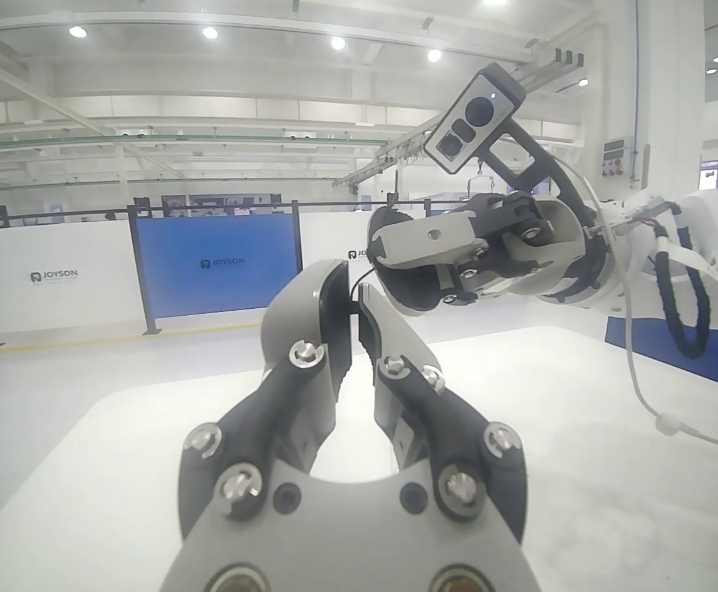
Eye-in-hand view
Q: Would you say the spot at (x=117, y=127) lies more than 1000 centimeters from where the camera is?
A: no
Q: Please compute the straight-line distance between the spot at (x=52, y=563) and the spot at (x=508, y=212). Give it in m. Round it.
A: about 0.45 meters
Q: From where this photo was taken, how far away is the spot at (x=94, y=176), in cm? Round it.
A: about 517 centimeters
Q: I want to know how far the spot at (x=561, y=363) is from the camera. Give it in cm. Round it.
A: about 57 centimeters
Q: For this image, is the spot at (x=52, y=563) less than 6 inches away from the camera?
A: no
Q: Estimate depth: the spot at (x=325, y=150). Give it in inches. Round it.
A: about 248 inches
